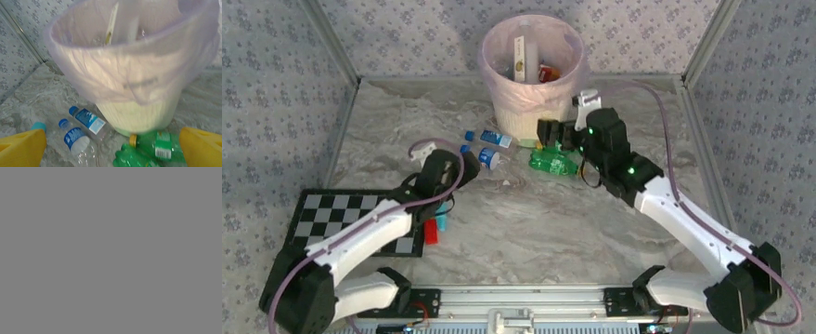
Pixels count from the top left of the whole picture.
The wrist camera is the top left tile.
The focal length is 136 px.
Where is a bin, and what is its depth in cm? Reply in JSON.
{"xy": [139, 69], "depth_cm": 16.0}
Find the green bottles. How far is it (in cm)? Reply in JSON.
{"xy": [156, 146], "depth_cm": 28.9}
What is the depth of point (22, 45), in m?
0.720
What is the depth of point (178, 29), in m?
0.138
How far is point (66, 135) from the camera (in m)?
0.361
